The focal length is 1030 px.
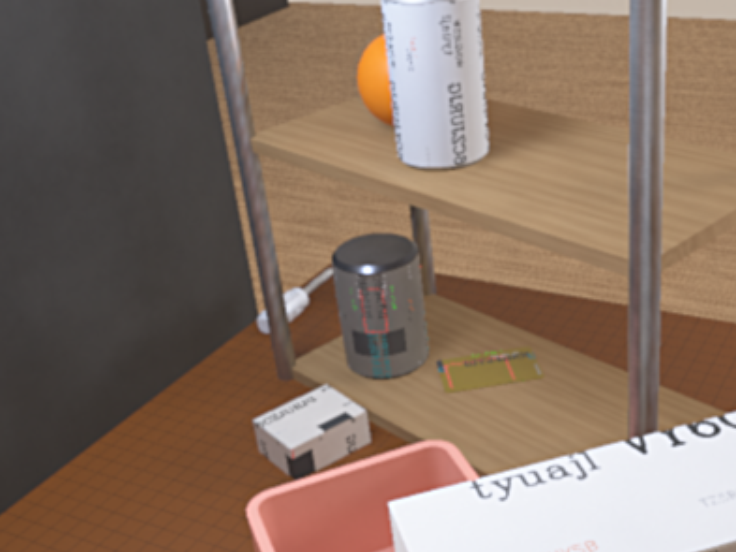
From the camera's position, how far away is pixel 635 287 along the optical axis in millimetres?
566

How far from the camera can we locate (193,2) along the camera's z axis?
1114 mm

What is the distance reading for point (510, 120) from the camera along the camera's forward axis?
81.2cm

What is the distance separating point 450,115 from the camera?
0.707m

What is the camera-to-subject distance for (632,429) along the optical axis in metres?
0.610

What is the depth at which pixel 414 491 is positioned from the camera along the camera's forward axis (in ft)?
2.306

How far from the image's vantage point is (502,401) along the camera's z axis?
844 mm

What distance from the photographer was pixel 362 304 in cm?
86.1

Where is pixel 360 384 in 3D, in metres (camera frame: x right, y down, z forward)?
(-0.006, 0.094, 0.894)

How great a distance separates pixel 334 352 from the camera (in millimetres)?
948
